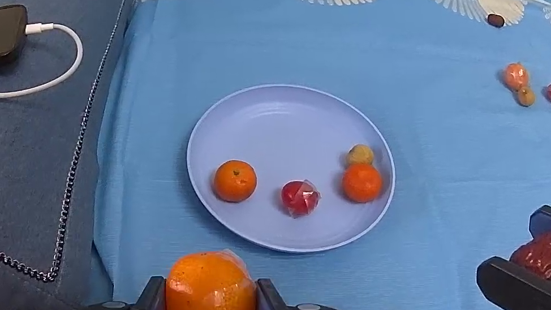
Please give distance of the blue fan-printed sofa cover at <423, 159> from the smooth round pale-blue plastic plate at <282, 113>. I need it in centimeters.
The distance is about 16.4cm.

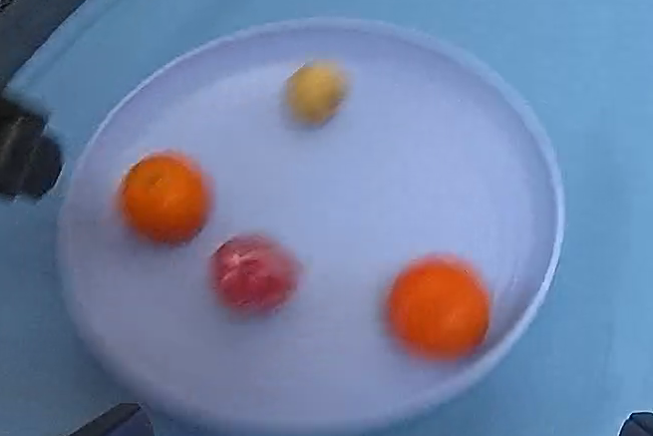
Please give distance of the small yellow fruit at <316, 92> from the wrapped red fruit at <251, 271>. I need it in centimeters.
The distance is about 9.7cm.

